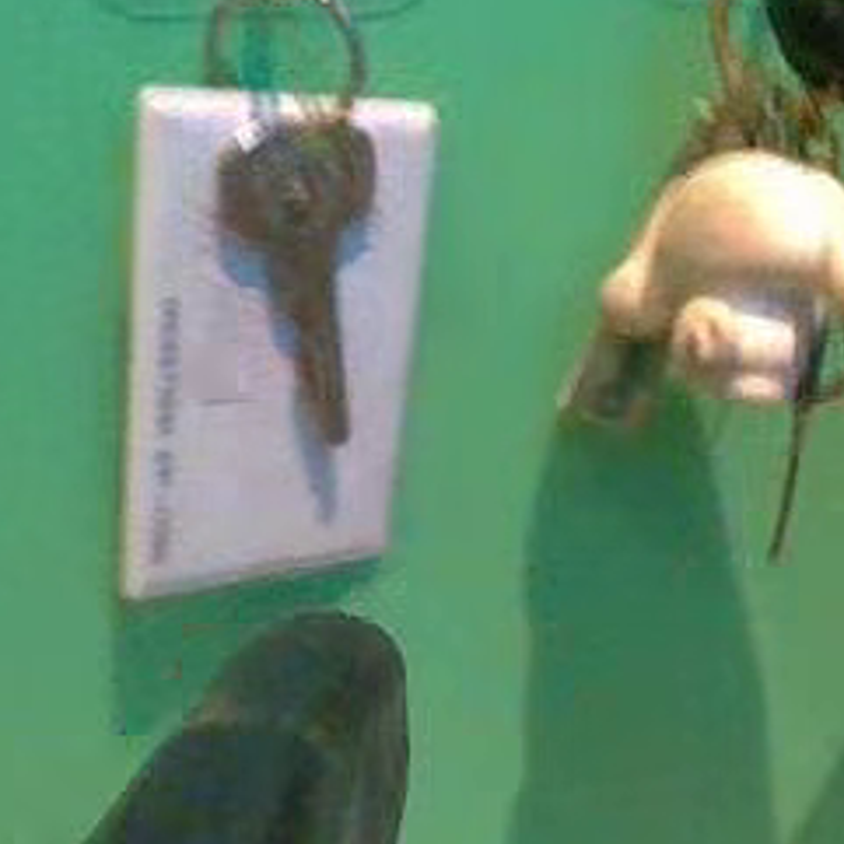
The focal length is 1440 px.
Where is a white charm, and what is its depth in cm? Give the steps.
Position in the image: (758, 250)
Edge pixels: (668, 184), (807, 356)
Span in the image = √((807 - 668)² + (356 - 184)²) = 221 px
Actual span ≈ 3.5 cm
Depth = focal length · actual span / span in the image = 1440 · 3.5 / 221 = 22.8 cm
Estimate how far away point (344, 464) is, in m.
0.247
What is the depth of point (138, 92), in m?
0.204
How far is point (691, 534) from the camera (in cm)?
29.5
